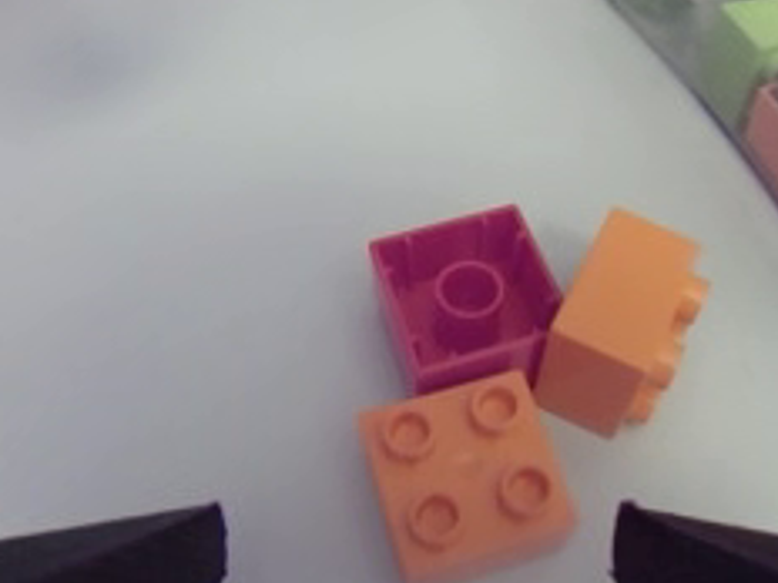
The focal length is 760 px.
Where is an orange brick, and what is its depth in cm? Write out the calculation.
Position in the image: (454, 447)
Endpoints: (441, 394), (495, 567)
Size in the image = √((495 - 441)² + (567 - 394)²) = 181 px
Physical size ≈ 3.2 cm
Distance from the camera = focal length × physical size / size in the image = 760 × 3.2 / 181 = 13.4 cm
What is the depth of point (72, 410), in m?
0.158
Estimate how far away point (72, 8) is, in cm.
23.7
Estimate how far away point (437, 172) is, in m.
0.190
